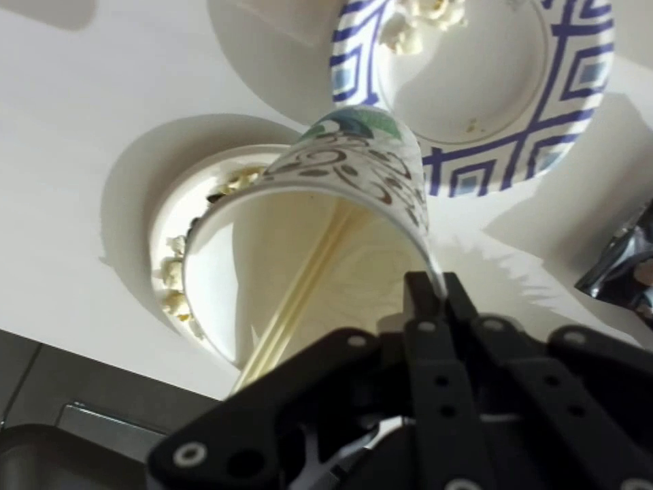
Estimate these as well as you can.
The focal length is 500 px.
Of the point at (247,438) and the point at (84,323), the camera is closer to the point at (247,438).
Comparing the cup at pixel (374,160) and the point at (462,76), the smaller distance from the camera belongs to the cup at pixel (374,160).
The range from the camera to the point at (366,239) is 20.1 centimetres.
